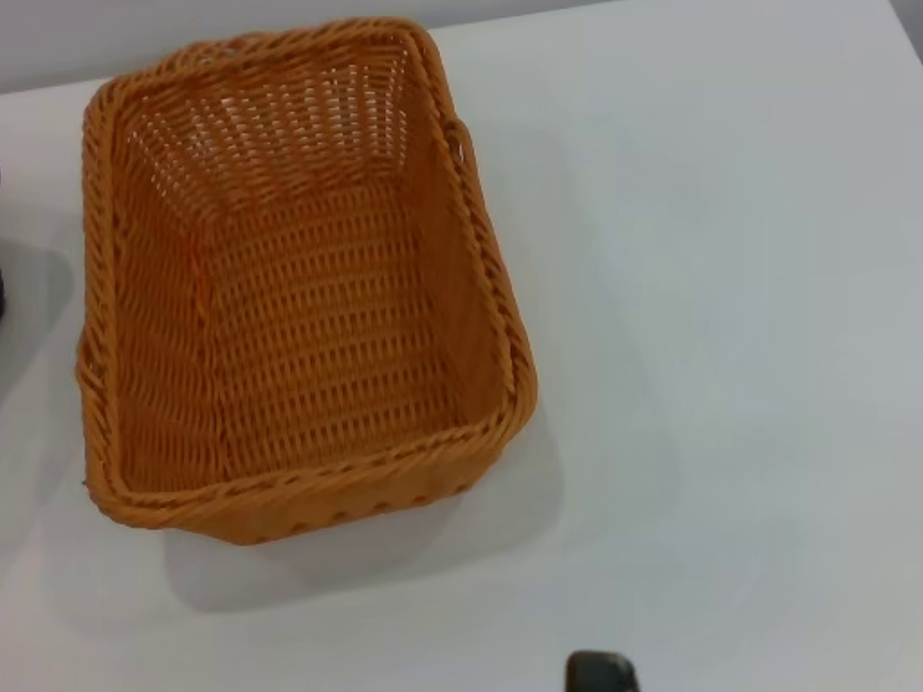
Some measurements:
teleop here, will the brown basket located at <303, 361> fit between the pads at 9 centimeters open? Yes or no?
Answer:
no
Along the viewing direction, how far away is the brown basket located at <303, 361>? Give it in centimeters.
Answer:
About 59 centimeters from the camera.
